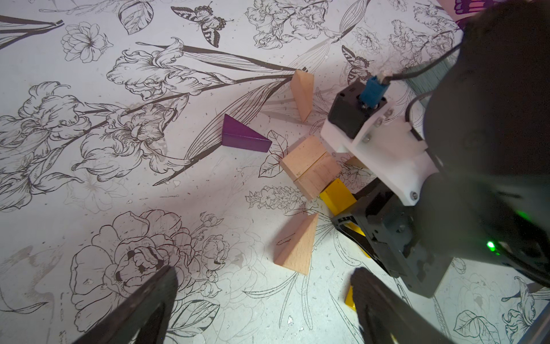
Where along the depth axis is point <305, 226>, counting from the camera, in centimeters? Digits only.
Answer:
21.2
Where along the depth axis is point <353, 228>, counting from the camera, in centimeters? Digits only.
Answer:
21.5
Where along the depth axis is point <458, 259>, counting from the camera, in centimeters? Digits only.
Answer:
25.7
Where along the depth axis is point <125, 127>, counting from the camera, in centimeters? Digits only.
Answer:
22.6
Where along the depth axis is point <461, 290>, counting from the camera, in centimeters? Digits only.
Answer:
24.4
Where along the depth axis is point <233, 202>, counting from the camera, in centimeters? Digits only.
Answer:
22.2
